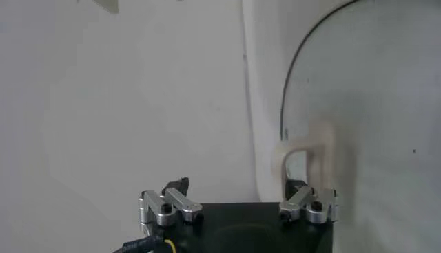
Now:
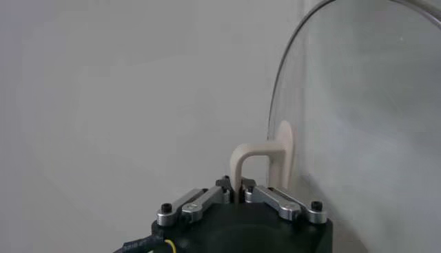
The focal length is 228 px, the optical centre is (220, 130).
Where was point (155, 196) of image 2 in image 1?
[105, 232]
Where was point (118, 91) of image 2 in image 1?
[54, 121]
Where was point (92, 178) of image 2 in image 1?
[29, 218]
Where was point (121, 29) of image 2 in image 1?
[53, 54]
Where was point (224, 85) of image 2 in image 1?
[172, 109]
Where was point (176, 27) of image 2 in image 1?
[115, 50]
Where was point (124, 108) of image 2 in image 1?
[62, 138]
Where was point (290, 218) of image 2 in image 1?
on the gripper
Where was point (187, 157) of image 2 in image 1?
[138, 187]
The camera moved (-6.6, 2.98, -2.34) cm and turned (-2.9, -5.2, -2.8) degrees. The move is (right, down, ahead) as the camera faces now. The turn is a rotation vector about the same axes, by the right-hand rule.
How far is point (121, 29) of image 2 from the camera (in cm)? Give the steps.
Match in image 1: (53, 54)
Lens distortion: small
With the camera's turn undone = (53, 54) rotated by (2.9, 5.2, 2.8) degrees = (84, 39)
Disparity in x = 84 - 121 = -37 px
Pixels from centre = 84 - 220 = -136 px
Depth = (focal length * move right - pixels from centre * move ahead) / disparity = (228 * (-6.6) - (-136) * (-2.34)) / (-37) = (-1504.8 - 318.24) / (-37) = -1823.04 / (-37) = 49.3 cm
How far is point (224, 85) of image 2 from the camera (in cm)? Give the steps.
Match in image 1: (172, 109)
Lens distortion: small
With the camera's turn undone = (172, 109) rotated by (2.9, 5.2, 2.8) degrees = (194, 96)
Disparity in x = 194 - 224 = -30 px
Pixels from centre = 194 - 220 = -26 px
Depth = (focal length * move right - pixels from centre * move ahead) / disparity = (228 * (-6.6) - (-26) * (-2.34)) / (-30) = (-1504.8 - 60.84) / (-30) = -1565.64 / (-30) = 52.2 cm
